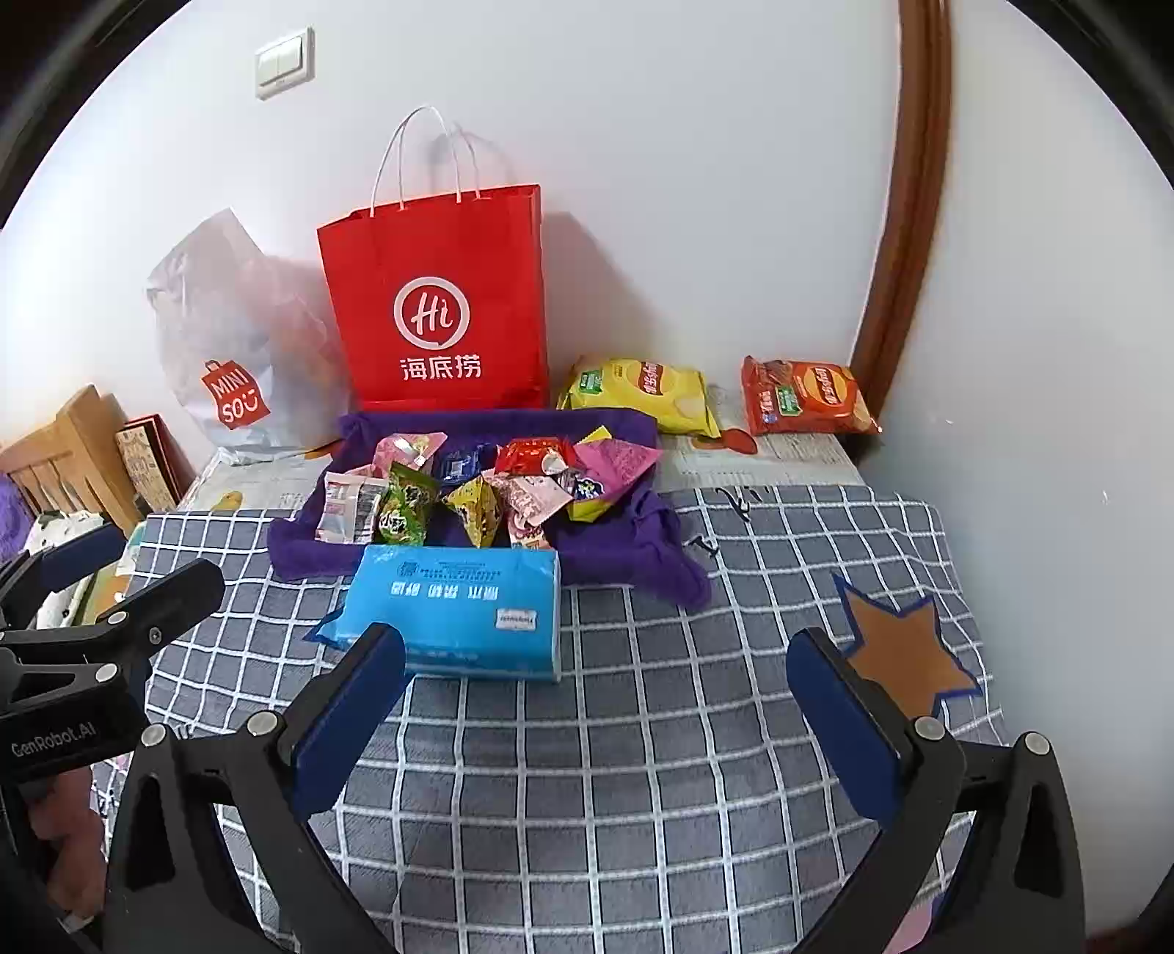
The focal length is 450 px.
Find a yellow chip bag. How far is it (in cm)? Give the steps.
Pixel: (638, 388)
Edges: (568, 383), (710, 406)
Apparent size = √((710 − 568)² + (406 − 383)²) = 144 px
Actual size ≈ 17.2 cm
Depth = focal length × actual size / apparent size = 450 × 17.2 / 144 = 53.8 cm
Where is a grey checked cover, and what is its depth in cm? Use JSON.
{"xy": [660, 770], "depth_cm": 26.1}
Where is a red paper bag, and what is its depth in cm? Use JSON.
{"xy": [439, 309], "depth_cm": 41.7}
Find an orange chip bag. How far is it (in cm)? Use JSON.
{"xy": [807, 396], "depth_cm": 54.3}
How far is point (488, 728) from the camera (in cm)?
28.1
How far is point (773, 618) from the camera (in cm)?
34.9
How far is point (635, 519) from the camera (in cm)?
39.2
